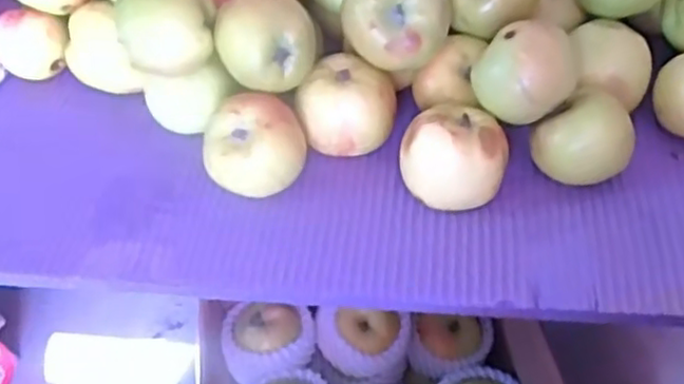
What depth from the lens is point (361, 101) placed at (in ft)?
1.48

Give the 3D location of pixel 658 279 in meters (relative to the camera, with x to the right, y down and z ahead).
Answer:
(0.178, 0.049, 0.410)

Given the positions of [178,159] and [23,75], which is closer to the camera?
[178,159]

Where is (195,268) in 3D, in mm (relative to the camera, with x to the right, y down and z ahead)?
(-89, 46, 442)

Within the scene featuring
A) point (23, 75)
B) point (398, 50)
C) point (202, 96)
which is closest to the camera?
point (398, 50)

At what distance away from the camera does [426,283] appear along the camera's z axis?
0.42 m

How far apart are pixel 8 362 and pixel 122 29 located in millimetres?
562

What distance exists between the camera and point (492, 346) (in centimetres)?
67.4

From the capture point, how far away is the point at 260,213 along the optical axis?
464 millimetres

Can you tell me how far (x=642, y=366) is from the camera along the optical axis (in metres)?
0.82

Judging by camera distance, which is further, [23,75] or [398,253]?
[23,75]

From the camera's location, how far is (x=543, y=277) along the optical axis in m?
0.42

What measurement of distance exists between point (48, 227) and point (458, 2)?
299 millimetres

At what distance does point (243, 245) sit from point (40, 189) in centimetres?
15.1

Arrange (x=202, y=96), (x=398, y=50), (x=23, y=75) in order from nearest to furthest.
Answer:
(x=398, y=50) < (x=202, y=96) < (x=23, y=75)

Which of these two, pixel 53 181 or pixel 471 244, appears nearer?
pixel 471 244

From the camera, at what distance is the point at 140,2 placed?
0.45 meters

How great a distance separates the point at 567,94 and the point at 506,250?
3.86 inches

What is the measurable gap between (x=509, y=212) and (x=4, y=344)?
0.68 meters

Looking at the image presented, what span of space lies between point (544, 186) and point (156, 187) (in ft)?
0.83

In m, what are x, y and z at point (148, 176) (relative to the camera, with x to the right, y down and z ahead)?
(-0.131, -0.010, 0.492)

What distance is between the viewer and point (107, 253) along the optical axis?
453 mm

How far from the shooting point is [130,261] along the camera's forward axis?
44.9cm
